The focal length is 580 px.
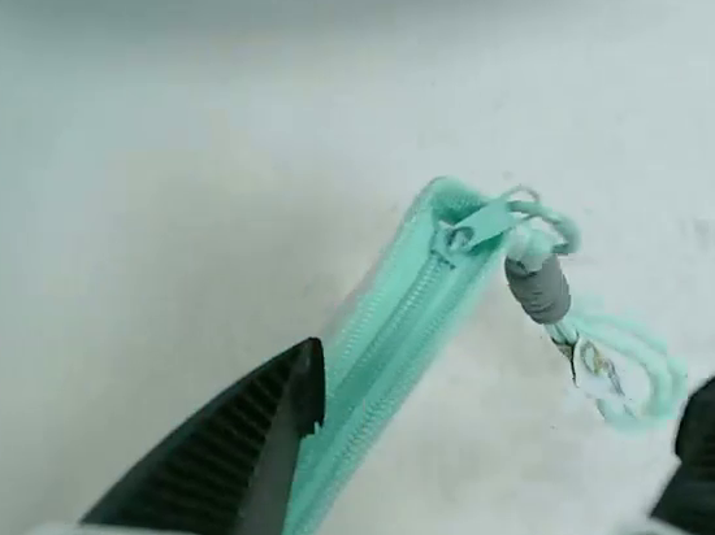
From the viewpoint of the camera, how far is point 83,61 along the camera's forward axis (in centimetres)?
48.1

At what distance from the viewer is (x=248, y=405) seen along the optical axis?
0.357ft

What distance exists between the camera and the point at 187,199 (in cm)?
41.5

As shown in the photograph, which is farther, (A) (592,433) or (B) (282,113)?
(B) (282,113)

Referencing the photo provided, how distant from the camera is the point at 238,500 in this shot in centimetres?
8.7

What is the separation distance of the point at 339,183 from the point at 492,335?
5.47 inches

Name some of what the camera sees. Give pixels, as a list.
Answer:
- zip slider (466, 233)

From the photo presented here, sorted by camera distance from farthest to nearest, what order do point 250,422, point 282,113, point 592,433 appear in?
point 282,113, point 592,433, point 250,422

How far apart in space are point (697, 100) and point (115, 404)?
0.402 metres

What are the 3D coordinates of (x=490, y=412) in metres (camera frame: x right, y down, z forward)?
(0.073, 0.080, 0.320)

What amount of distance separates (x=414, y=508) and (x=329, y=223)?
0.582ft

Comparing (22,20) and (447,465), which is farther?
(22,20)

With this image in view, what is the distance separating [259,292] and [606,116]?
0.238 m

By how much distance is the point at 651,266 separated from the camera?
1.039 ft

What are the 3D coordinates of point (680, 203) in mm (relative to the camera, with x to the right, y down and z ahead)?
(178, -35, 321)

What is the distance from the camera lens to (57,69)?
486 millimetres

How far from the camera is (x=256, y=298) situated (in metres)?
0.379

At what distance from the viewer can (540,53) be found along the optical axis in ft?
1.207
